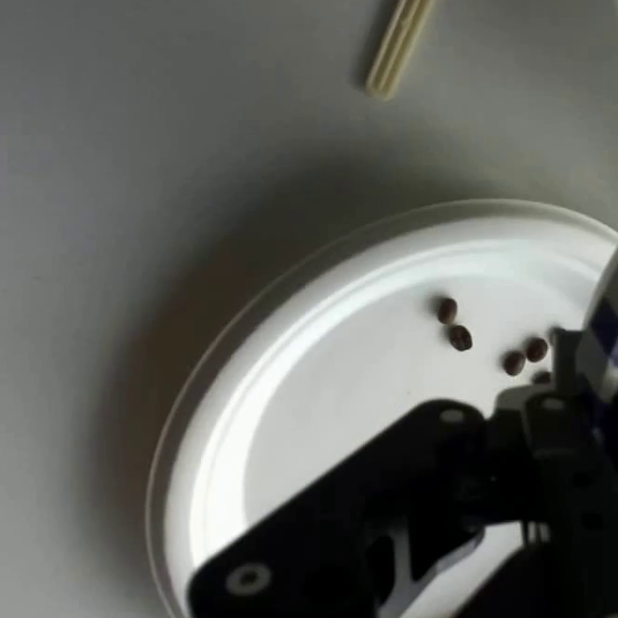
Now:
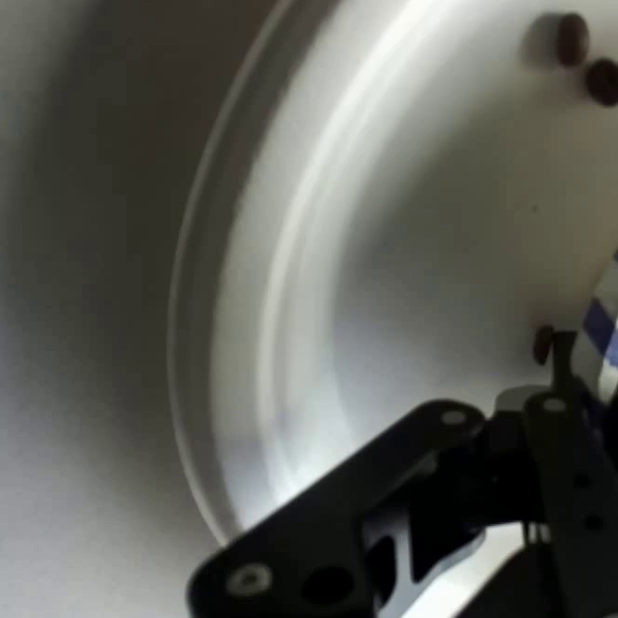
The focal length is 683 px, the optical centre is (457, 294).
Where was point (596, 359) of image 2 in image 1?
moved
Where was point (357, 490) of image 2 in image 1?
on the gripper
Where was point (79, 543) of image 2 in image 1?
out of view
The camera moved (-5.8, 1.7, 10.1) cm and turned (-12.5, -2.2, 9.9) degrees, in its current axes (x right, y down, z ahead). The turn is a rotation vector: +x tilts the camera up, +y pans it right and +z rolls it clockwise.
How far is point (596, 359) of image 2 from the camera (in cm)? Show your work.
Same point in image 1: it moved, so can't triangulate
Estimated depth ≈ 13.5 cm
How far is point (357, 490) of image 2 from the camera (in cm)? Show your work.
Same point in image 1: it moves with the camera, so can't triangulate
Estimated depth ≈ 10.1 cm
